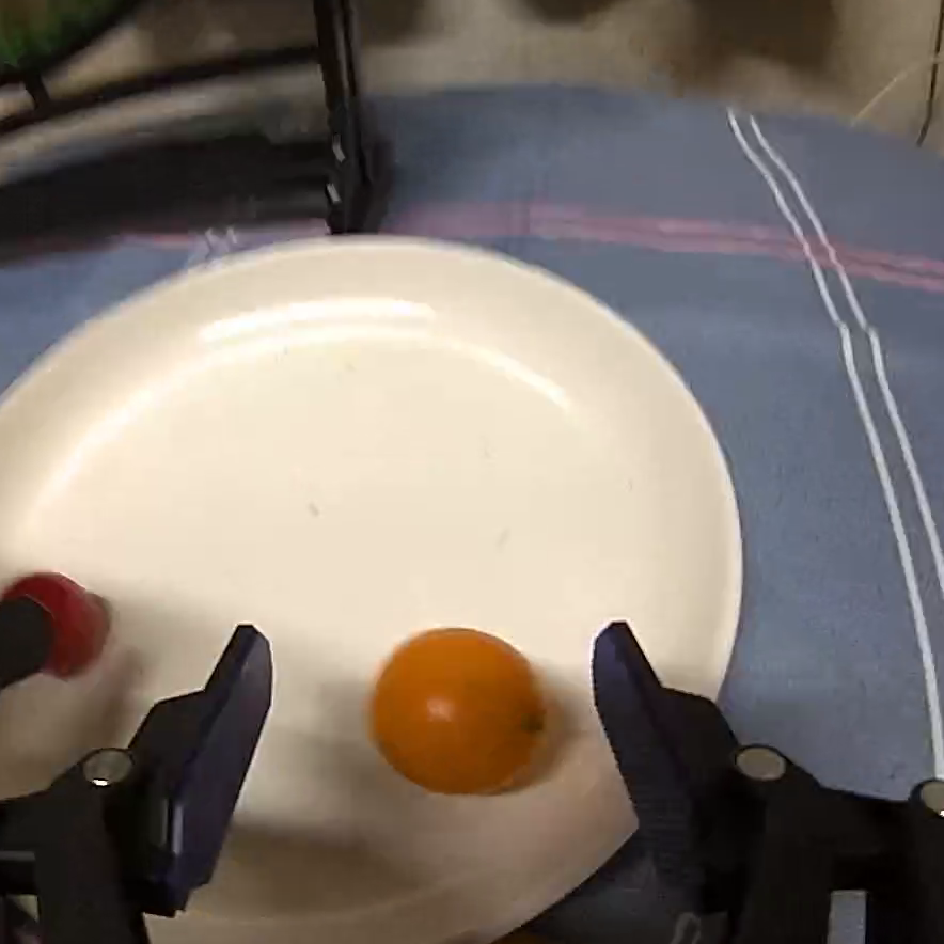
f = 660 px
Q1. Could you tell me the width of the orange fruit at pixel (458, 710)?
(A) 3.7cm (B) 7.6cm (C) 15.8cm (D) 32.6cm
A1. A

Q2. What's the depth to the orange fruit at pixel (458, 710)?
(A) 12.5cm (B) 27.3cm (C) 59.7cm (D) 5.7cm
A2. A

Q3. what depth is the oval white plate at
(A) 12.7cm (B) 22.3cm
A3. B

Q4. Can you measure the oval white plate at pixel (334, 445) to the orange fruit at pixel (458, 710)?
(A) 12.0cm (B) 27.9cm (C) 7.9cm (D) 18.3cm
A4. A

